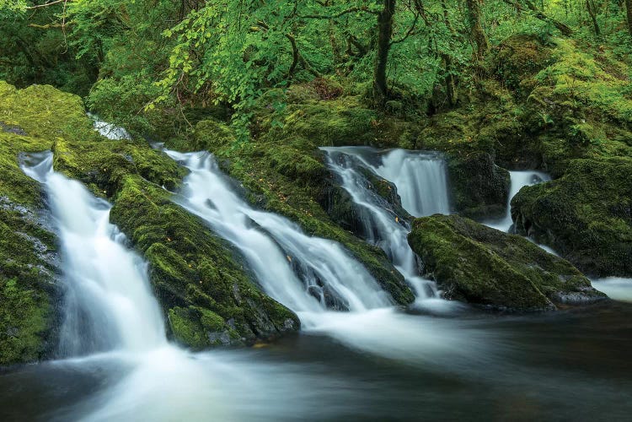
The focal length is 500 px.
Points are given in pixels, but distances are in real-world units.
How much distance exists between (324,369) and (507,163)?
7854 millimetres

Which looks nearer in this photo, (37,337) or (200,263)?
(37,337)

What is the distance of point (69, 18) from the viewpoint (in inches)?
687

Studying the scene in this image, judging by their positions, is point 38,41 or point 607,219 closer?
point 607,219

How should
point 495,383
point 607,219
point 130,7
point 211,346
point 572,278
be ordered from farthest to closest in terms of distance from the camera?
point 130,7, point 607,219, point 572,278, point 211,346, point 495,383

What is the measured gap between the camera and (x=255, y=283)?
5.70 metres

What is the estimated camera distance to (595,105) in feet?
35.6

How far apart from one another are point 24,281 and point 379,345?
3.41 m

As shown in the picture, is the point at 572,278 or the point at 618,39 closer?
the point at 572,278

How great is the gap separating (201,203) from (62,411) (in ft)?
15.2

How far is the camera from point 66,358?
4301mm

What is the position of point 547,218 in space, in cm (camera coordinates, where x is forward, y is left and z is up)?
(832, -387, -12)

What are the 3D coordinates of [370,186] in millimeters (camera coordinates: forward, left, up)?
(9016, -985, 435)

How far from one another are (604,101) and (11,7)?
1456cm

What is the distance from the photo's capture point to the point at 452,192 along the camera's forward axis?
10047 mm

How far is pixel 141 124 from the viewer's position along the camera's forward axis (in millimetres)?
12094

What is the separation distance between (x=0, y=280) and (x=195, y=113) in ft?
34.1

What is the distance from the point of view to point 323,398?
372 centimetres

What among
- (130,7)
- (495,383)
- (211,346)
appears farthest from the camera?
(130,7)

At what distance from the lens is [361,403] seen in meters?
3.54

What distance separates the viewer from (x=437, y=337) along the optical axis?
5152 millimetres

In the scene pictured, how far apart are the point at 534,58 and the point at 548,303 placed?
835 cm

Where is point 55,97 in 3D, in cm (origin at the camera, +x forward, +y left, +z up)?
(1230, 645, 280)
